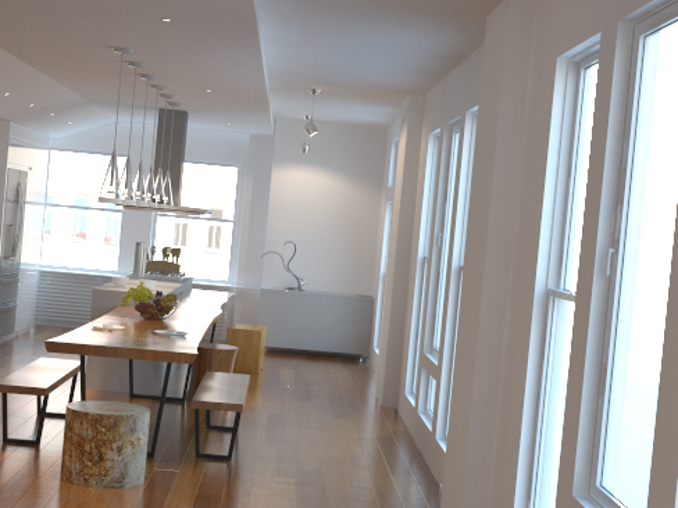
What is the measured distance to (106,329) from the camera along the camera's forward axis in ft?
26.7

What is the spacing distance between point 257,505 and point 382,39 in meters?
2.98

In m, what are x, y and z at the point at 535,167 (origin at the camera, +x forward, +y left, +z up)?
(5.53, -0.88, 0.39)

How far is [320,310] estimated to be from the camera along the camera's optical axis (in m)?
14.1

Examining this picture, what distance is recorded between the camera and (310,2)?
6.60 m

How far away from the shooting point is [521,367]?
5.43m

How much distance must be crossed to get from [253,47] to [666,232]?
3.96 m

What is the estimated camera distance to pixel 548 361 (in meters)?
5.26

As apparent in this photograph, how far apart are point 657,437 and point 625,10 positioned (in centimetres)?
156

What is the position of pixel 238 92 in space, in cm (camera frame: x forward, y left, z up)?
(997, 81, 131)

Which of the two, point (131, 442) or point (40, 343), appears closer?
point (131, 442)

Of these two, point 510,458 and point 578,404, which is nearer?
point 578,404

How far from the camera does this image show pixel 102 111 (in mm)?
13313

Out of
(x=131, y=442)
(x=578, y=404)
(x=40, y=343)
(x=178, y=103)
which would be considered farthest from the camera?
(x=40, y=343)

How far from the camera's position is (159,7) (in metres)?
6.13

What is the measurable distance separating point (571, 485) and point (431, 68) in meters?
4.95

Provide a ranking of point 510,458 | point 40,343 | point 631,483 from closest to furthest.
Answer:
point 631,483 → point 510,458 → point 40,343

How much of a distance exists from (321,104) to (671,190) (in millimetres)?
8671

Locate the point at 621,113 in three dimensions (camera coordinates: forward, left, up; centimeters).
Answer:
(431, -99, 49)

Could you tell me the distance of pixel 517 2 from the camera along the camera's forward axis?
19.3ft

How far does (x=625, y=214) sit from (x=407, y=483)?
3636 millimetres

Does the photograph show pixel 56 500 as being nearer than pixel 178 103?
Yes

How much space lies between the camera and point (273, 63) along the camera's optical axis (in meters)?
9.34
